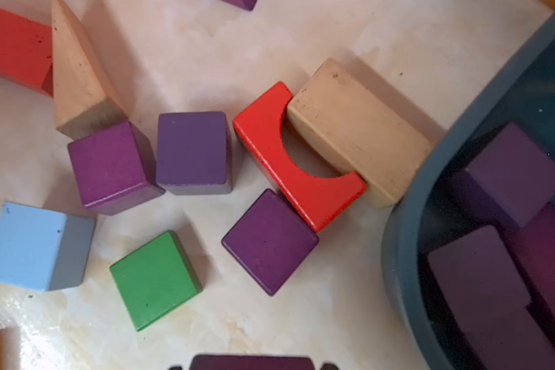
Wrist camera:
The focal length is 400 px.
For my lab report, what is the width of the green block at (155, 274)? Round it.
I'd say 3cm.
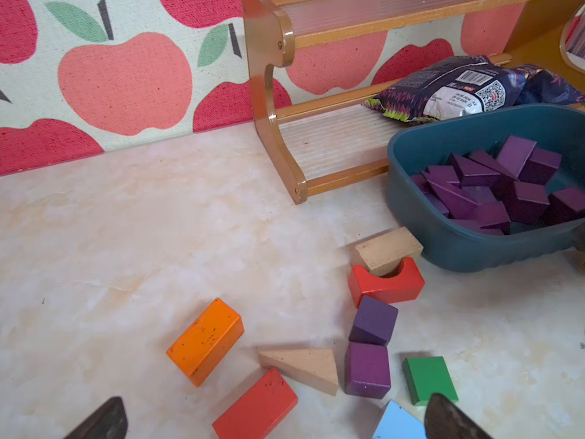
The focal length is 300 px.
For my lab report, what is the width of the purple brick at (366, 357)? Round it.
I'd say 3cm.
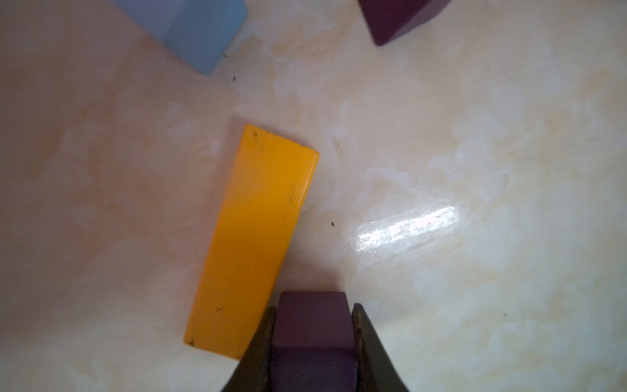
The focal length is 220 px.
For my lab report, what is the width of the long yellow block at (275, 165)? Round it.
I'd say 3cm.
